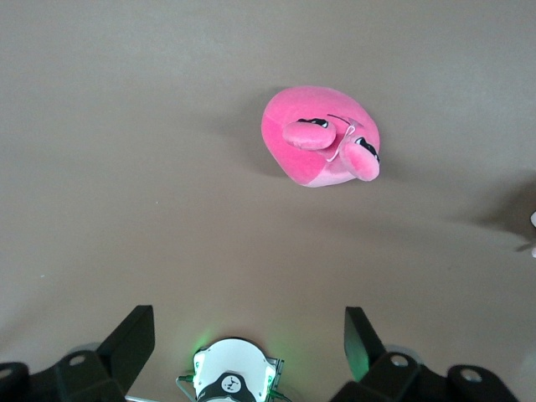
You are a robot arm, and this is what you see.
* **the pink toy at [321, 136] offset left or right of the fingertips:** Right: 67 mm
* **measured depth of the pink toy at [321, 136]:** 362 mm
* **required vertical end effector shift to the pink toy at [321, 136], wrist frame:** Up: 121 mm
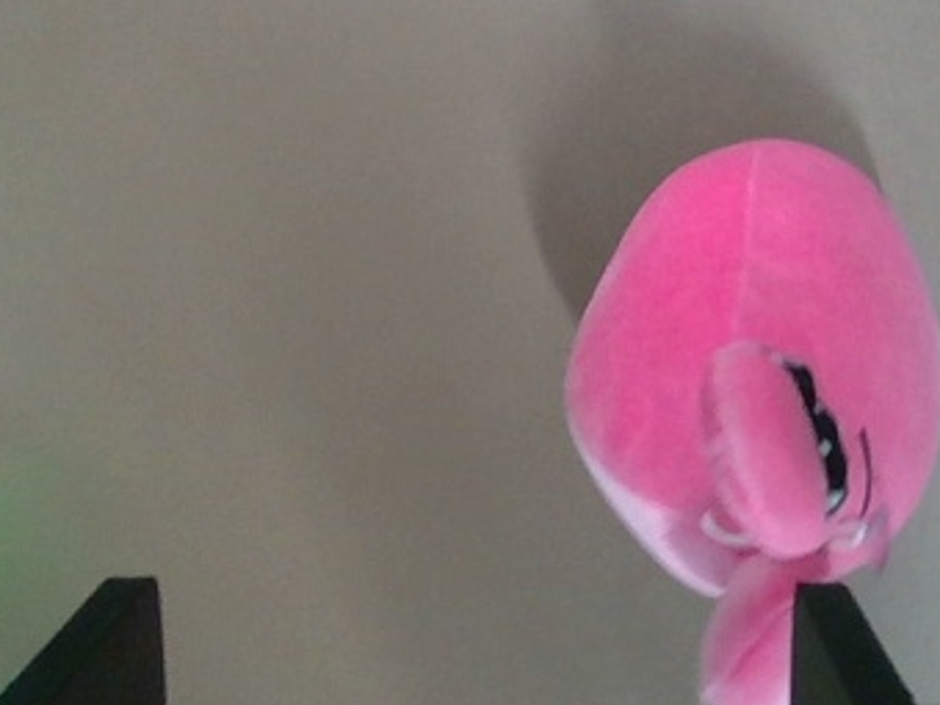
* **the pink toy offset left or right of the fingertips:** Right: 69 mm
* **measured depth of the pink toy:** 305 mm
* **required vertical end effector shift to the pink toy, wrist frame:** Up: 16 mm
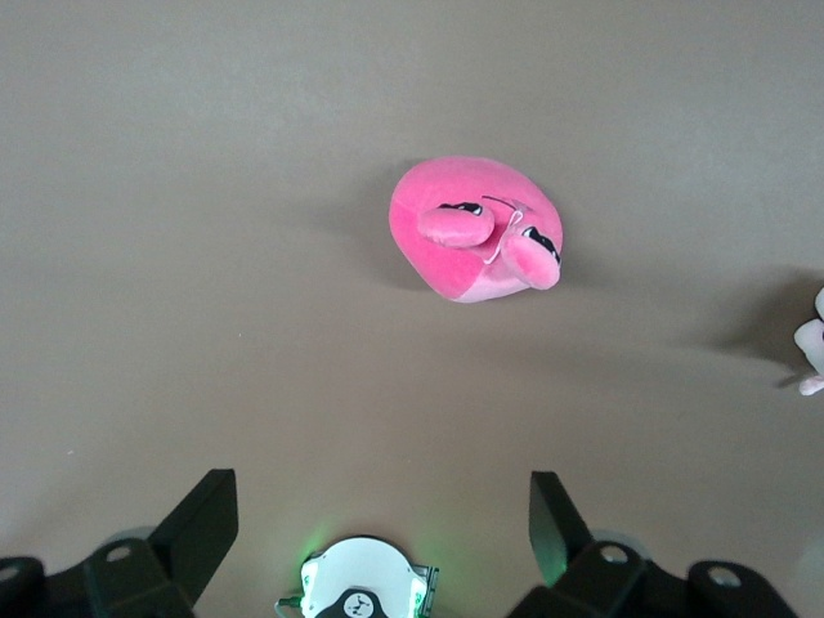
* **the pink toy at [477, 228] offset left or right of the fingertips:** Right: 58 mm
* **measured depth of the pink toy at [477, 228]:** 391 mm
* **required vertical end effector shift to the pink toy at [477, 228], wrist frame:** Up: 109 mm
